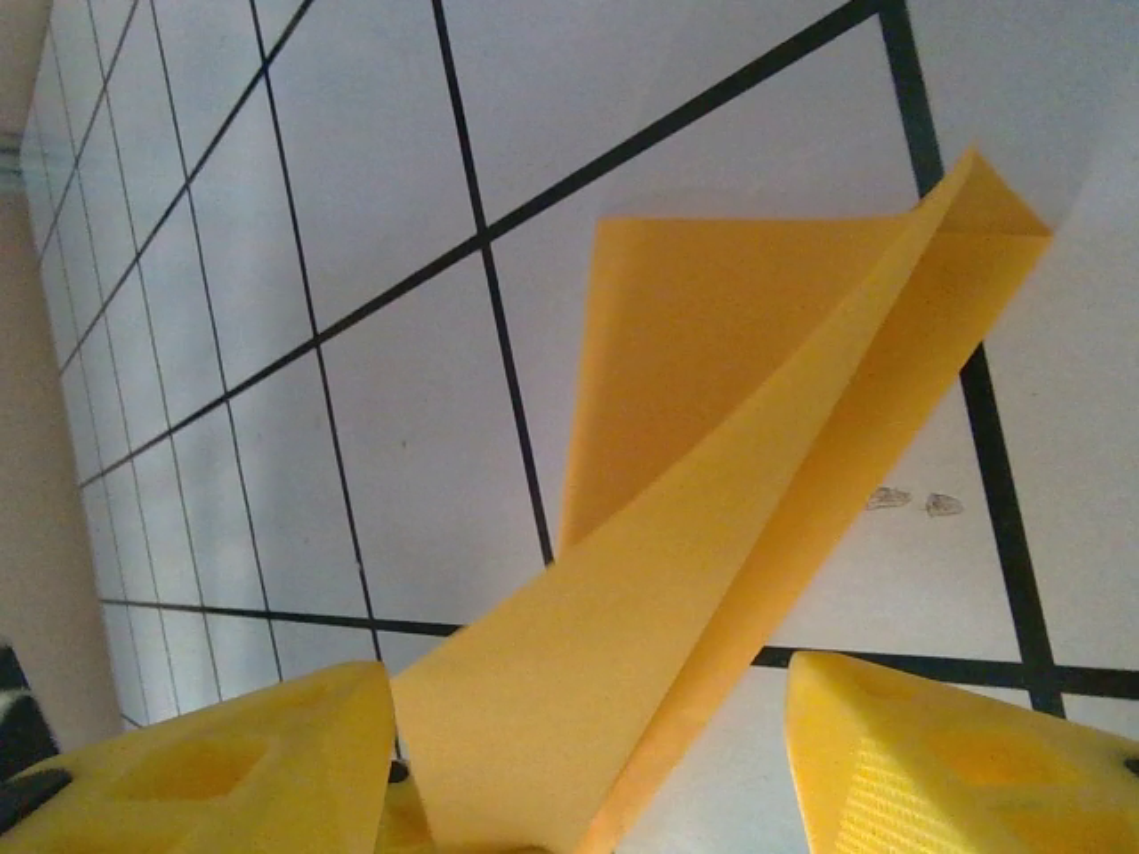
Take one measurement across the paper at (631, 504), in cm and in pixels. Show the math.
True span ~ 13.5 cm
Opposite edges: (422, 796), (834, 222)
Span in the image = sqrt((834 - 422)**2 + (796 - 222)**2) = 707 px
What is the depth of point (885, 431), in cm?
10.8
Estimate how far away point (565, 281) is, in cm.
15.4
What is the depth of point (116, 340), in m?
0.451
